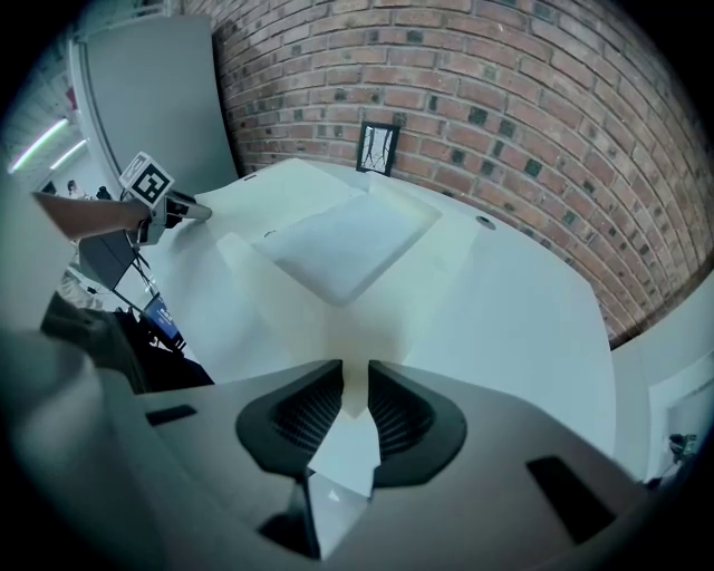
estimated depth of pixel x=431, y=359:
0.173 m
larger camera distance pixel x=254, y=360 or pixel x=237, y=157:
pixel x=237, y=157
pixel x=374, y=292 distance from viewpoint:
0.146 m
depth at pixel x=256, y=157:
0.654 m
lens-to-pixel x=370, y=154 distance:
0.435 m
